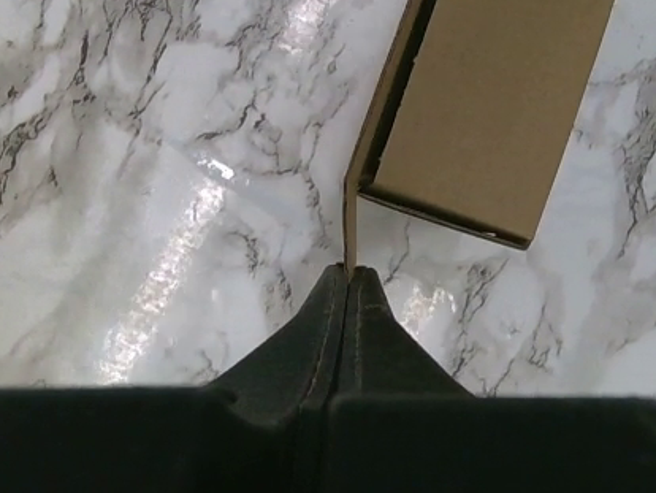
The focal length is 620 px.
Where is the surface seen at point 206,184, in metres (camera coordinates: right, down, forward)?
(-0.049, -0.026, 0.259)

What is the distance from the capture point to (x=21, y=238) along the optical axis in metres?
0.26

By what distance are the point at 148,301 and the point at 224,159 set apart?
67 mm

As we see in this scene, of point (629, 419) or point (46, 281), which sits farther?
point (46, 281)

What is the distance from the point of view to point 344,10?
0.25m

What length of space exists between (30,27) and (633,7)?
0.828ft

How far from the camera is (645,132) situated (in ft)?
0.87

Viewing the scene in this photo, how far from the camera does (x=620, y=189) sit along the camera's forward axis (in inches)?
10.52

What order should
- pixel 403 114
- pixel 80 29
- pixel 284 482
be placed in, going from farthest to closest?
pixel 80 29, pixel 403 114, pixel 284 482

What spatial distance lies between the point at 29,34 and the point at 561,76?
0.20 m

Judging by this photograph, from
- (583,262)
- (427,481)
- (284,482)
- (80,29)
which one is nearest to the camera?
(427,481)

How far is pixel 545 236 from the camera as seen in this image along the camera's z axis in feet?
0.88

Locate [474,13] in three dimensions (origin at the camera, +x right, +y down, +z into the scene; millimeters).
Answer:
(38, -61, 156)

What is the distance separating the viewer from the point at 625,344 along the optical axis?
0.910ft

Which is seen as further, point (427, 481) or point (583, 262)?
point (583, 262)

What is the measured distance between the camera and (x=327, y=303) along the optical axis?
11.7 centimetres

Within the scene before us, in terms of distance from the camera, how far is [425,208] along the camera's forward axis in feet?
0.55

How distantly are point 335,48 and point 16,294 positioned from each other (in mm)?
163

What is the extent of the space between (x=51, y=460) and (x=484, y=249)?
24.9 cm

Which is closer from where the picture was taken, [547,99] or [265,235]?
[547,99]

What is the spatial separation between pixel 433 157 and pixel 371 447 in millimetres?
135

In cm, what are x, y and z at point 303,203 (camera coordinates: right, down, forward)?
(-1.0, -1.8, 26.2)

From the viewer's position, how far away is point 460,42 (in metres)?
0.16
